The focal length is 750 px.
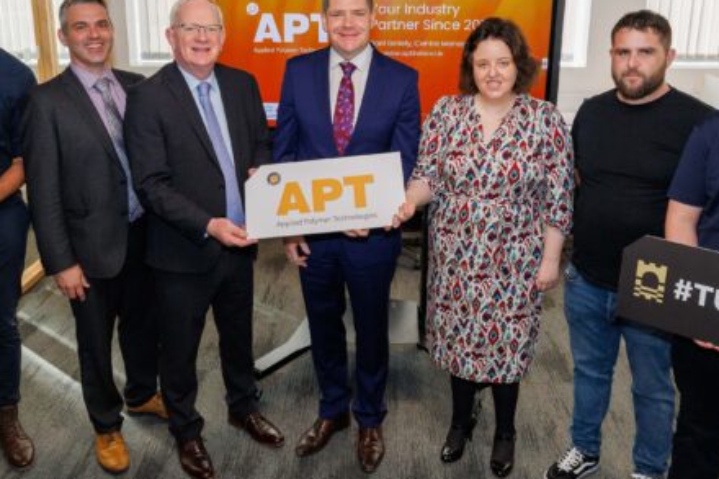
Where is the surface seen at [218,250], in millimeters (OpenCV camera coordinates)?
(-522, 39, 2701)

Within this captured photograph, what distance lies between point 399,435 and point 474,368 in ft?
2.36

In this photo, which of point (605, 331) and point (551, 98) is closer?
point (605, 331)

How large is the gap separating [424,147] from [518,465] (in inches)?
54.7

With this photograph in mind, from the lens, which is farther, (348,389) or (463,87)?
(348,389)

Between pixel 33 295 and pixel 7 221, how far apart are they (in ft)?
6.86

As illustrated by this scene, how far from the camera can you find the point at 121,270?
9.18 ft

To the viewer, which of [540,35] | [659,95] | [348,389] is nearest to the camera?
[659,95]

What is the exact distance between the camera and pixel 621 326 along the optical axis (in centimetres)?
271

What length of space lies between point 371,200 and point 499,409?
99 centimetres

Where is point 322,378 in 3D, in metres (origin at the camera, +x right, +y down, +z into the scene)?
(-0.16, 0.57, 3.10)

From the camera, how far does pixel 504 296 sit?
266 cm

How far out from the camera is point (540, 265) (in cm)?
267

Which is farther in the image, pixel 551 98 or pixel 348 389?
pixel 551 98

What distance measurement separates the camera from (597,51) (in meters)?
6.33

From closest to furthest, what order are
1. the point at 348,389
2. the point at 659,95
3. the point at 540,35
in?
the point at 659,95
the point at 348,389
the point at 540,35

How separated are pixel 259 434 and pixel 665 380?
63.5 inches

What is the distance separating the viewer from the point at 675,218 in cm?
225

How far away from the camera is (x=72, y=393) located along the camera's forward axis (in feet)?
11.8

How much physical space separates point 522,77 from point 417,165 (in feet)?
1.56

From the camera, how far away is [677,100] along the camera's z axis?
2435mm

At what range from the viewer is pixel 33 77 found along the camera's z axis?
2.75m

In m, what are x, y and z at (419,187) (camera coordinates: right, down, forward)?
(0.21, -0.19, 2.71)
